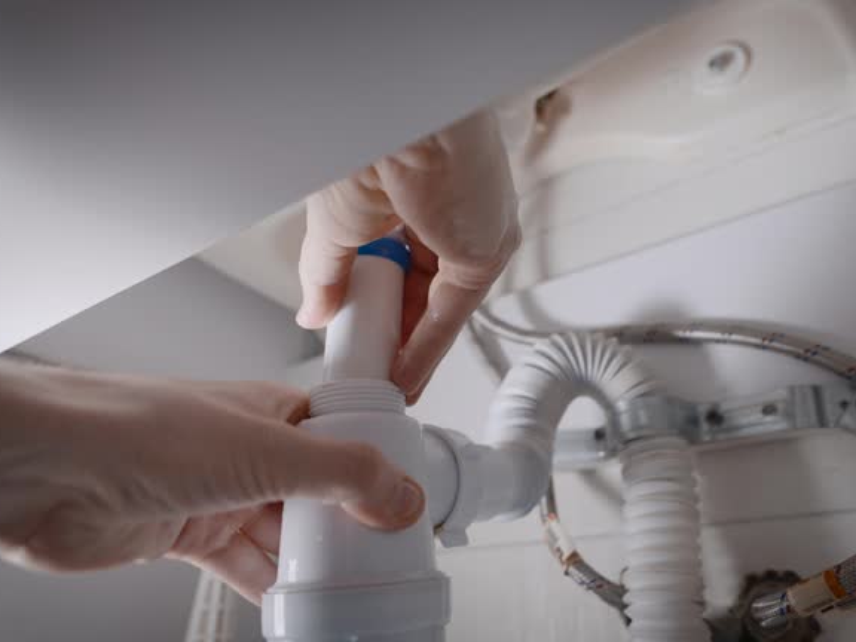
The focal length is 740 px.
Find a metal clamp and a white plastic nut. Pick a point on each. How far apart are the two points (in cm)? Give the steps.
Metal clamp: at (743, 410), depth ≈ 39.6 cm
White plastic nut: at (465, 486), depth ≈ 32.5 cm
Gap in the image plane ≈ 14.8 cm
Depth gap = 39.6 - 32.5 = 7.1 cm
Total distance = sqrt(gap in the image plane^2 + depth gap^2) = sqrt(14.8^2 + 7.1^2) = 16.4 cm
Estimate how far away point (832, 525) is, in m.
0.377
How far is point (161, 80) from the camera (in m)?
0.176
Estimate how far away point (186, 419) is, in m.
0.235
